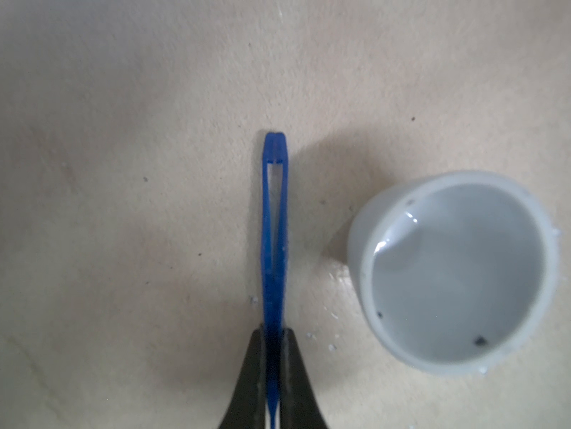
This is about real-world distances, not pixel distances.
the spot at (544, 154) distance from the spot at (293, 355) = 10.7 centimetres
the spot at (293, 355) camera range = 7.8 centimetres
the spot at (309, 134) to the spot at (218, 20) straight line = 4.7 centimetres
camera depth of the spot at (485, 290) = 6.7 centimetres
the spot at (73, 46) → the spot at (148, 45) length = 2.6 centimetres
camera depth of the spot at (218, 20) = 7.7 centimetres
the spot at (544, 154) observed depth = 8.7 centimetres
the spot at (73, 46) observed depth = 7.7 centimetres
